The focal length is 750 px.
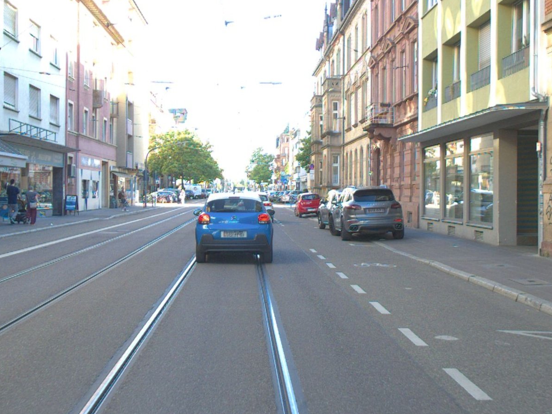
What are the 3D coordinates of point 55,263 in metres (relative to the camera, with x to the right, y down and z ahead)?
(-4.76, 1.15, 16.12)

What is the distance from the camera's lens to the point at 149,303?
33.9 ft

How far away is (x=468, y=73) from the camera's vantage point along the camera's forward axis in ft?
77.3

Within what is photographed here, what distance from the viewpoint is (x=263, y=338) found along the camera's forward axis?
26.2 feet

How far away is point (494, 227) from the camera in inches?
835

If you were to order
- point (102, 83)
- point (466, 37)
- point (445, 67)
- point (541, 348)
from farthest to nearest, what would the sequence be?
point (102, 83), point (445, 67), point (466, 37), point (541, 348)

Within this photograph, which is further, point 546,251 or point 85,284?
point 546,251

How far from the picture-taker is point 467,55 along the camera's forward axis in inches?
928

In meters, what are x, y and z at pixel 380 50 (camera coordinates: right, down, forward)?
(5.43, -7.73, 38.92)

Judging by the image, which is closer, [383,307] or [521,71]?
[383,307]

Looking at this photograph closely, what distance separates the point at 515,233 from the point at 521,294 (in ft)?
32.2

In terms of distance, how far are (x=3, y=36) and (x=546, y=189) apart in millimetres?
25362

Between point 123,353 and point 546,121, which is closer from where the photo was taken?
point 123,353

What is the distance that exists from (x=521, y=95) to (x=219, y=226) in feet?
28.6

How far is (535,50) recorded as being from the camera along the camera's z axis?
1779 centimetres

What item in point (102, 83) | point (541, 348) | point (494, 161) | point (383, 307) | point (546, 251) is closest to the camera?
point (541, 348)

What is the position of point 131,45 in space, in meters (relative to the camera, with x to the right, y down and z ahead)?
(-13.21, -14.07, 68.05)

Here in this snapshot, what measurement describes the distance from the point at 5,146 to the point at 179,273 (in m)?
20.1

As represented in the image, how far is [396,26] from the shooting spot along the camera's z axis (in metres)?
34.6

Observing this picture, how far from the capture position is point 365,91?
145 feet

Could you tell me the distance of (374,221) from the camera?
77.9 ft

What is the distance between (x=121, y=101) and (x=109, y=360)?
5849 centimetres

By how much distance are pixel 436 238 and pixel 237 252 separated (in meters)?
9.78
